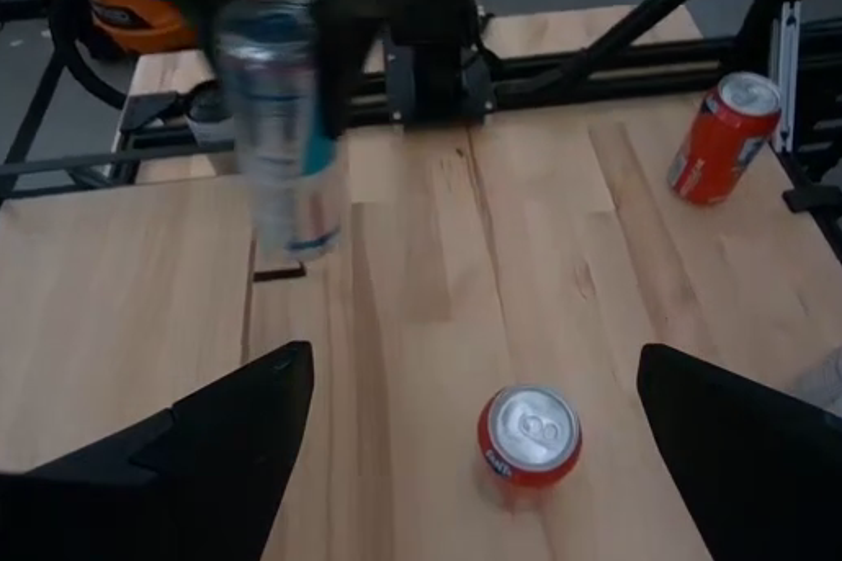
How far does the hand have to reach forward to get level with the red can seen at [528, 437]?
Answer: 17.1 centimeters
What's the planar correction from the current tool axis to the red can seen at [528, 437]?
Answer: right 4.7 centimeters, then down 14.4 centimeters
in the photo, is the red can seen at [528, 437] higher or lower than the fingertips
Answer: lower
